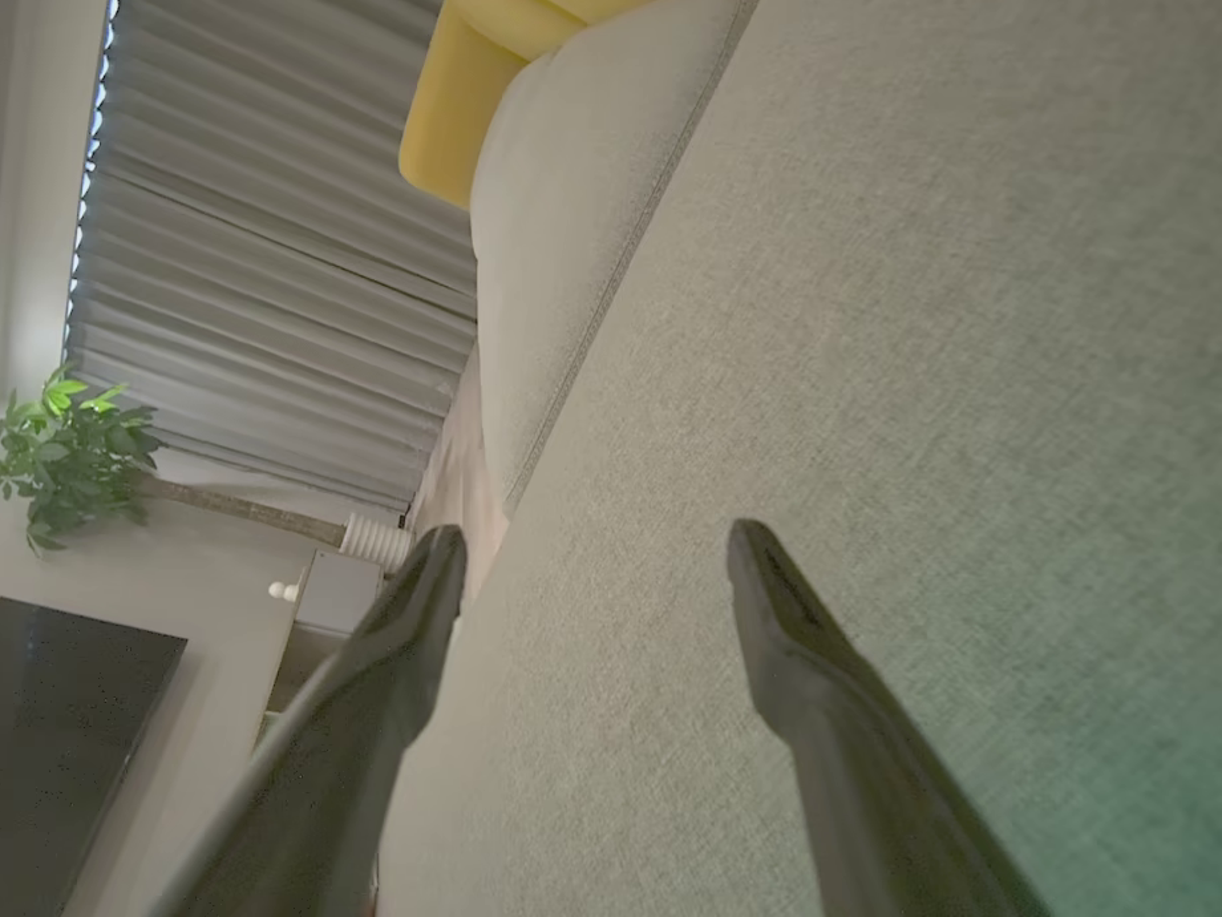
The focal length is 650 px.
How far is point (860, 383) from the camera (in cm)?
17.1
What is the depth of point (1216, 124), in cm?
11.1
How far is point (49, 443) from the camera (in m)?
2.930
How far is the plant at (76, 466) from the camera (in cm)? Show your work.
Actual size ~ 71.3 cm
Edge pixels: (46, 379), (95, 521)
Apparent size = sqrt((95 - 46)**2 + (521 - 379)**2) = 150 px
Distance = focal length * actual size / apparent size = 650 * 71.3 / 150 = 309.0 cm
